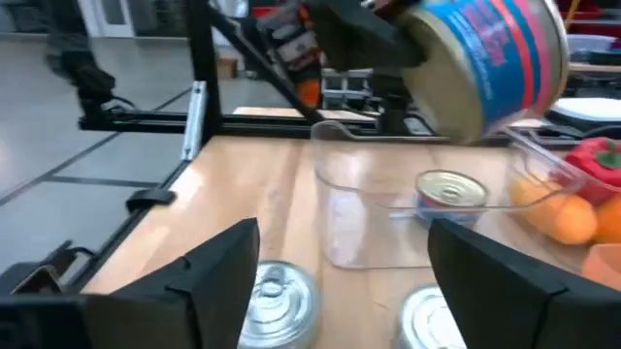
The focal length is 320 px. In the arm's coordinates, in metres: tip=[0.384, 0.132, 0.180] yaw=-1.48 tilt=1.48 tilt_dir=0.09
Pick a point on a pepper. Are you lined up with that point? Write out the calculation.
Pepper: pixel (594, 156)
Spot straight below the gripper: below the image
Gap right in the image ~ 0.306 m
Gap up in the image ~ 0.237 m
Image right, in the arm's axes = (cos(yaw), sin(yaw)) = (cos(-1.48), sin(-1.48)) = (0.091, -0.996)
Image up, in the arm's axes = (-sin(yaw), cos(yaw)) = (0.996, 0.091)
Move = gap right * image right + gap up * image up = 0.306 * (0.091, -0.996) + 0.237 * (0.996, 0.091) = (0.264, -0.283) m
New position = tip + move = (0.384, 0.132) + (0.264, -0.283) = (0.648, -0.151) m
Length of the move = sqrt(0.264**2 + (-0.283)**2) = 0.387 m
Lined up (within 0.02 m)? 0.387 >= 0.02, so no
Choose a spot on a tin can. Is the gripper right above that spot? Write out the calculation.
Tin can: pixel (490, 76)
Spot straight below the gripper: below the image
Gap right in the image ~ 0.080 m
Gap up in the image ~ 0.074 m
Image right, in the arm's axes = (cos(yaw), sin(yaw)) = (cos(-1.48), sin(-1.48)) = (0.091, -0.996)
Image up, in the arm's axes = (-sin(yaw), cos(yaw)) = (0.996, 0.091)
Move = gap right * image right + gap up * image up = 0.080 * (0.091, -0.996) + 0.074 * (0.996, 0.091) = (0.081, -0.073) m
New position = tip + move = (0.384, 0.132) + (0.081, -0.073) = (0.465, 0.059) m
Length of the move = sqrt(0.081**2 + (-0.073)**2) = 0.109 m
Lined up (within 0.02 m)? 0.109 >= 0.02, so no
